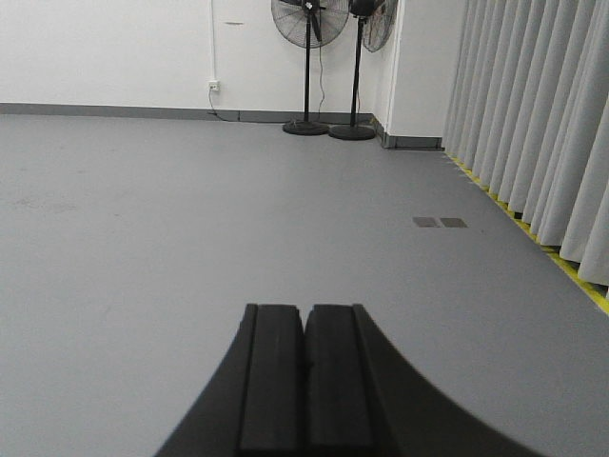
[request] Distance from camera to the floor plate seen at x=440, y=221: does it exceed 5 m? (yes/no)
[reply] no
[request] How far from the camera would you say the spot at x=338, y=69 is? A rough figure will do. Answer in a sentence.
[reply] It's about 3.9 m away.
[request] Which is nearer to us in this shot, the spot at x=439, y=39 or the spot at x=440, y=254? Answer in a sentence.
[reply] The closer one is the spot at x=440, y=254.
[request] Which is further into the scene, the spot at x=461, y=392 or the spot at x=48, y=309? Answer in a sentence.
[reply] The spot at x=48, y=309 is further.
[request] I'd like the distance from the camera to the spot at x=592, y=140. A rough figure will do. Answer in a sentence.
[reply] I'd say 1.8 m.
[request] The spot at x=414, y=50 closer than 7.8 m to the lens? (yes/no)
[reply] yes
